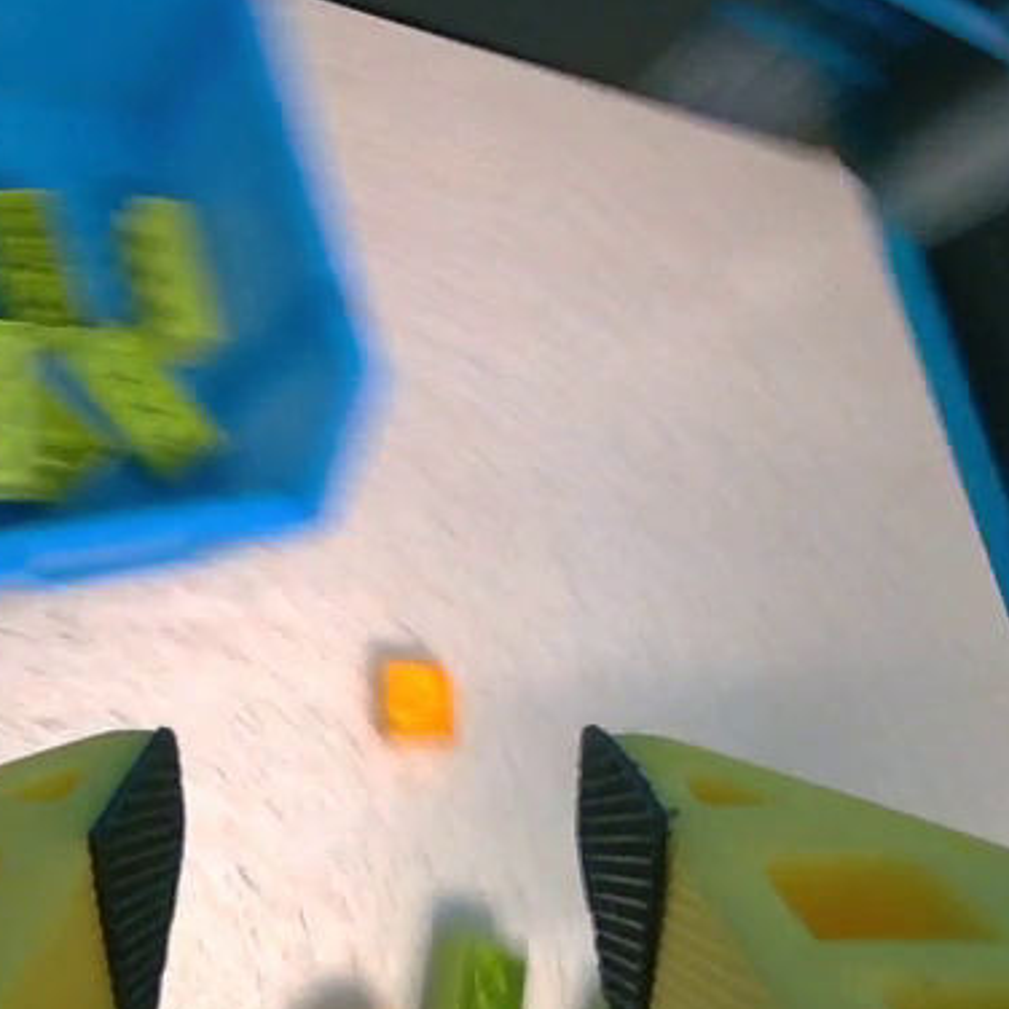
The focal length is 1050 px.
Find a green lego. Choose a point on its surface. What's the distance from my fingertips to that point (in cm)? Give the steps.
Where the fingertips would meet: at (381, 785), depth: about 9.3 cm
Green lego: at (470, 1007), depth: about 38.7 cm
Ahead = object depth - fingertip depth = 38.7 - 9.3 = 29.4 cm
Right of the fingertips: about 3.7 cm
Down from the fingertips: about 19.2 cm
Total distance = sqrt(ahead^2 + right^2 + down^2) = sqrt(29.4^2 + 3.7^2 + 19.2^2) = 35.3 cm
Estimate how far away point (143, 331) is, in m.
0.428
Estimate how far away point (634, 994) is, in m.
0.075
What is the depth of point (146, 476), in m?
0.422
